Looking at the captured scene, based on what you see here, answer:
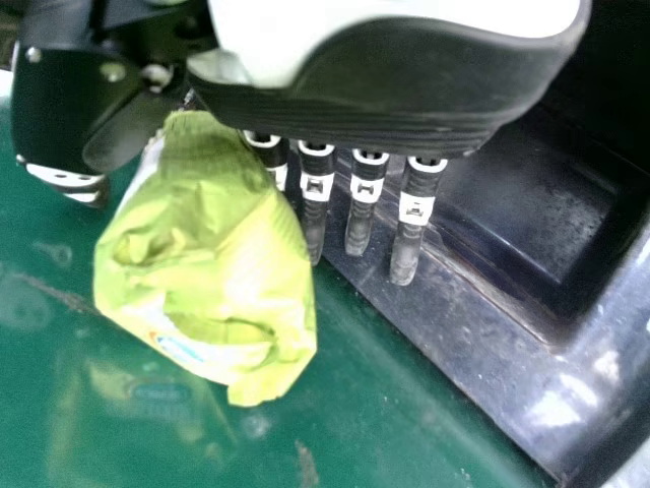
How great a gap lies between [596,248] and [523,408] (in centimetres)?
31.7

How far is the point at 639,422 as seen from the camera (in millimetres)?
85

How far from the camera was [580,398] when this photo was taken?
0.113 meters

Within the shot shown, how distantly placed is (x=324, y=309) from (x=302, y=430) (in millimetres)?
73

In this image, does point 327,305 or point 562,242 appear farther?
point 562,242

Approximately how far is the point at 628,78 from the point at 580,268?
215 mm

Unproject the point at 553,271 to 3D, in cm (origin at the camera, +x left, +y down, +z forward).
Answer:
(-24.6, 6.0, 38.3)

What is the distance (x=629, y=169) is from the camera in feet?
1.092

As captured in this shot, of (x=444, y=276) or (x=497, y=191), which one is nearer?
(x=444, y=276)

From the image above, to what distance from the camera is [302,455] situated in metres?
0.085

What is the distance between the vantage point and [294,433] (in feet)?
0.298

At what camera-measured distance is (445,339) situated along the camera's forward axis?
15.2 centimetres

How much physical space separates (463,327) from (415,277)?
3.2 centimetres

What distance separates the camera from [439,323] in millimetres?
155

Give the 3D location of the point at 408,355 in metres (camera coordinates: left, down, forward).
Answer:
(-0.031, 0.061, 0.159)

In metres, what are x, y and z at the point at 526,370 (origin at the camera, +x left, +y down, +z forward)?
(-0.074, 0.060, 0.129)

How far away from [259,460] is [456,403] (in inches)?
3.82

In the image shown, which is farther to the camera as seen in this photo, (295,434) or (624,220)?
(624,220)

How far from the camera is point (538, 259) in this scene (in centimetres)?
39.7

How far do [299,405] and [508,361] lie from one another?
0.284 feet

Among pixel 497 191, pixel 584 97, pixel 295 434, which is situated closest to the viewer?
pixel 295 434

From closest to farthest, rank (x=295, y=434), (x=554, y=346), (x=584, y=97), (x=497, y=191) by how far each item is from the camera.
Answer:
(x=295, y=434), (x=554, y=346), (x=584, y=97), (x=497, y=191)

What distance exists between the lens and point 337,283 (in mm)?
187
